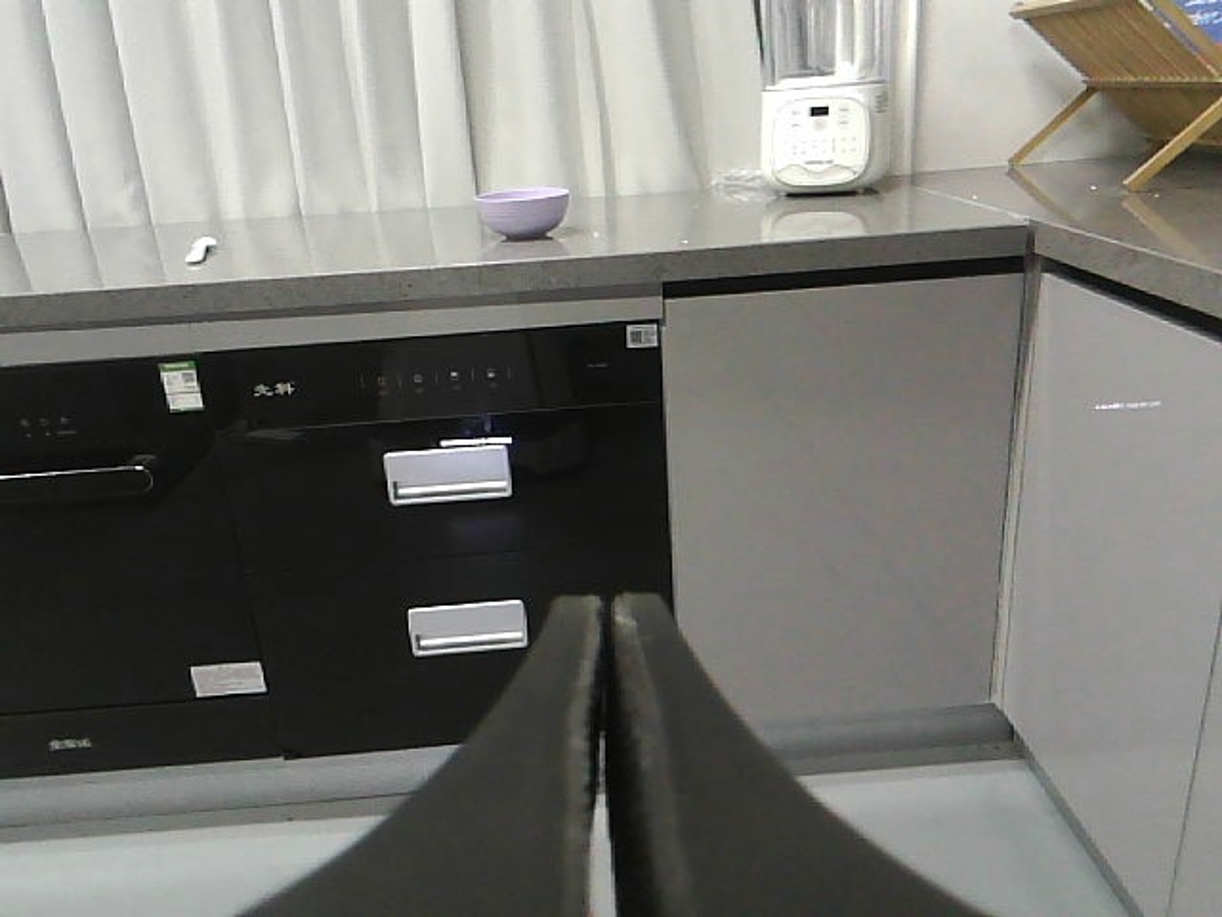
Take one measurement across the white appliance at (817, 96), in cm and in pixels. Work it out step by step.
True size: about 18.8 cm
Endpoints: (764, 96), (888, 96)
Size in pixels = 888 - 764 = 124 px
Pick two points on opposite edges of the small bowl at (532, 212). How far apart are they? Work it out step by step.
True size: about 11.6 cm
Endpoints: (481, 218), (566, 209)
Size in pixels = sqrt((566 - 481)^2 + (218 - 209)^2) = 85 px
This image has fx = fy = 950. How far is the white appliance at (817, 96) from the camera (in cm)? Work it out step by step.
Distance from the camera = focal length * true size / size in pixels = 950 * 18.8 / 124 = 144.0 cm
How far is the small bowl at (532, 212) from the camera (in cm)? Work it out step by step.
Distance from the camera = focal length * true size / size in pixels = 950 * 11.6 / 85 = 129.6 cm
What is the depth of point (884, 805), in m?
1.386
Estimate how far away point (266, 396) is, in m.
1.217
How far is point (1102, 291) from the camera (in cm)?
104.6
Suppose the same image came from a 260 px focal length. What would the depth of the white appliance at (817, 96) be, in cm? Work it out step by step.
Distance from the camera = focal length * true size / size in pixels = 260 * 18.8 / 124 = 39.4 cm
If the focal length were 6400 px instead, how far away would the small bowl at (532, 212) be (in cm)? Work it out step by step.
Distance from the camera = focal length * true size / size in pixels = 6400 * 11.6 / 85 = 873.4 cm
